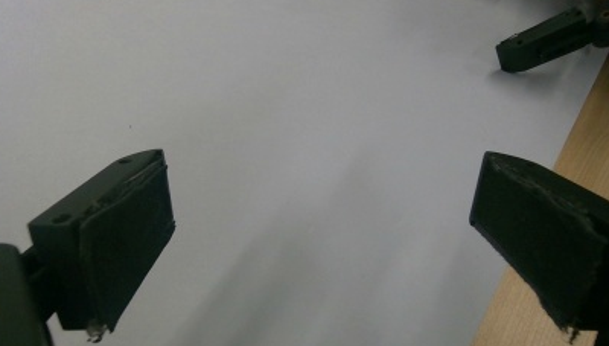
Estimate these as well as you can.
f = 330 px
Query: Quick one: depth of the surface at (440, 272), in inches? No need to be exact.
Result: 6
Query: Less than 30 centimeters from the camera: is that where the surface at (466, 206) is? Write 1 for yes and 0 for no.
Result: 1
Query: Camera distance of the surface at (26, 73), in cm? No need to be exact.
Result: 19
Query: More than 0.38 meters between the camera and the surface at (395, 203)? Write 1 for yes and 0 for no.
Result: 0
